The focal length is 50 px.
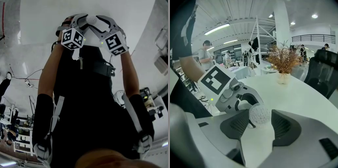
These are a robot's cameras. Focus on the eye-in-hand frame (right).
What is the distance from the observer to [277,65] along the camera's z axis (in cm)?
26.5

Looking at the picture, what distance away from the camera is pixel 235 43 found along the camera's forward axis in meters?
4.121

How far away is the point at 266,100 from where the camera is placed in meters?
0.234

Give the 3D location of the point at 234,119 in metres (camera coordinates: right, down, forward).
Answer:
(-0.038, 0.064, 0.077)

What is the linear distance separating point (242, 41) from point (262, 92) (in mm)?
5793

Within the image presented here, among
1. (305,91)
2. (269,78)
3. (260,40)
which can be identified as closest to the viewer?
(305,91)

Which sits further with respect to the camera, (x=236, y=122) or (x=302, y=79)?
(x=302, y=79)

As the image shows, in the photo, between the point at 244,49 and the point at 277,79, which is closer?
the point at 277,79

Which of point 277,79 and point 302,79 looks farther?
point 302,79

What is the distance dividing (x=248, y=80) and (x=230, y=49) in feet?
19.066

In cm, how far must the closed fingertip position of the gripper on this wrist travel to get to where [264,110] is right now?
2.4

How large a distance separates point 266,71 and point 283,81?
635 mm

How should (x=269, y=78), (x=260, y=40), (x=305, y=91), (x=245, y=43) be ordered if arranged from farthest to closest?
(x=245, y=43) → (x=260, y=40) → (x=269, y=78) → (x=305, y=91)

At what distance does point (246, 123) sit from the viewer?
9.1cm

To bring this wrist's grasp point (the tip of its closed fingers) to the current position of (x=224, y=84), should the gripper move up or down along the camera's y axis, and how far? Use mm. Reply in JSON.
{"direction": "up", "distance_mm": 54}

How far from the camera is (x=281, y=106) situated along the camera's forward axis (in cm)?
19.1

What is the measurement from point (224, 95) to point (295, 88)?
1.216ft

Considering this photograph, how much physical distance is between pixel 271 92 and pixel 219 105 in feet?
0.832

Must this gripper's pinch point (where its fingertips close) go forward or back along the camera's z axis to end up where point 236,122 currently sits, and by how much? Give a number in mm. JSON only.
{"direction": "back", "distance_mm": 27}

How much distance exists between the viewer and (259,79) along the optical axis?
1.401 feet

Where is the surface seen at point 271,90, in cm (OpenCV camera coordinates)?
(10.9, 3.8, 29.4)

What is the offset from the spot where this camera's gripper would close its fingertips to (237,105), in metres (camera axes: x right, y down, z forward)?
(-0.057, 0.007, 0.030)

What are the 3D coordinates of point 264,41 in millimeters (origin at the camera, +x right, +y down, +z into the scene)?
(292, -1399, 1301)

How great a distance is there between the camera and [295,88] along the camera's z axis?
10.30 inches

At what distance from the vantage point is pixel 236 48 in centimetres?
436.7

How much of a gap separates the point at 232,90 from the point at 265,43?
216.7cm

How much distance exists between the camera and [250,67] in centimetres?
418.9
